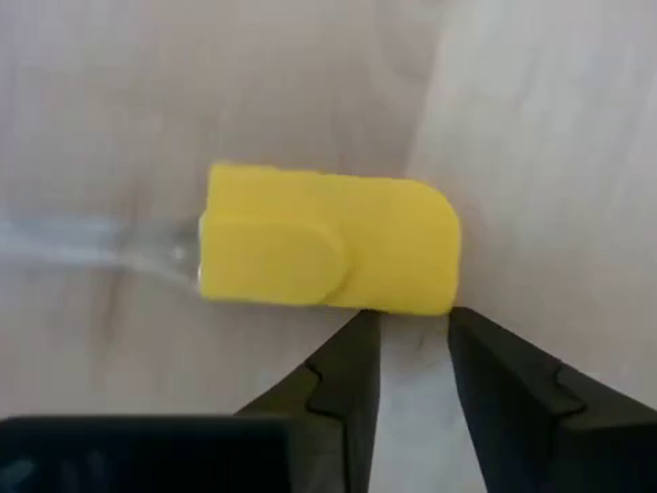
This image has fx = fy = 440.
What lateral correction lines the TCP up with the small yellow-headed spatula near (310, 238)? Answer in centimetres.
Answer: left: 2.3
